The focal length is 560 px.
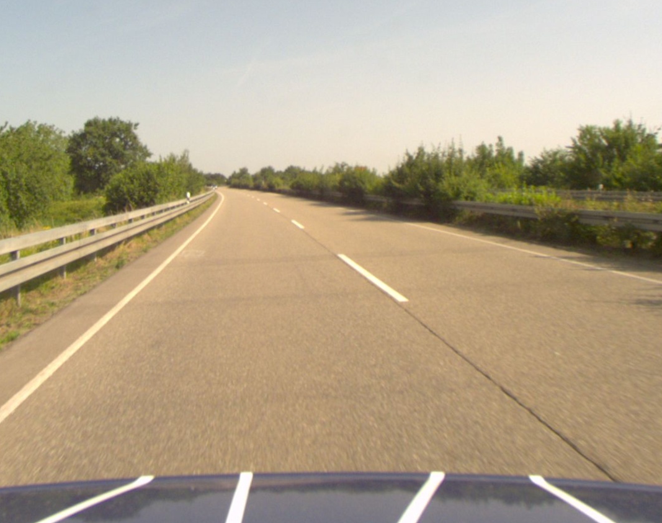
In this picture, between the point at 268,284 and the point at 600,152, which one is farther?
the point at 600,152

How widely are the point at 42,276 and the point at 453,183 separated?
1556cm

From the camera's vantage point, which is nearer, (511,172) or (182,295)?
(182,295)

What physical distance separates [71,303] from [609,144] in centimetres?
3750

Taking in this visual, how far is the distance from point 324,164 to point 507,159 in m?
16.9

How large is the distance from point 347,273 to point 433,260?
7.60ft

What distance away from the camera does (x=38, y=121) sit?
7037 cm

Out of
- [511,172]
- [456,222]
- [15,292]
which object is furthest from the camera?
[511,172]

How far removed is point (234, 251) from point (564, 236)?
766cm

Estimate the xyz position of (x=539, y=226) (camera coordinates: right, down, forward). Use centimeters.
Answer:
(486, -94, 1461)

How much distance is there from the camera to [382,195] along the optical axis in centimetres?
2746

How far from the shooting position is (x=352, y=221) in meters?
23.0

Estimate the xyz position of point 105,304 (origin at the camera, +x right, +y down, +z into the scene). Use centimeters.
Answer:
(-339, 64, 809)

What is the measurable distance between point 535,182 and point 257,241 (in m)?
36.5

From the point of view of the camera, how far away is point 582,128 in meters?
41.5

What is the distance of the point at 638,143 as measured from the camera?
122 feet

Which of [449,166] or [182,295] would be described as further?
[449,166]

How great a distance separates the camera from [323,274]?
34.1 ft

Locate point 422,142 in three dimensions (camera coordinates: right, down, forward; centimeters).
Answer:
(393, -549, 2612)

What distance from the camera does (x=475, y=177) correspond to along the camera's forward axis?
68.4 feet

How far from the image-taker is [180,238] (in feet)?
58.1

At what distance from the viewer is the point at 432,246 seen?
1429 centimetres

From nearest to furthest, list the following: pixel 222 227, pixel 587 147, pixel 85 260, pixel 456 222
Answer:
1. pixel 85 260
2. pixel 456 222
3. pixel 222 227
4. pixel 587 147
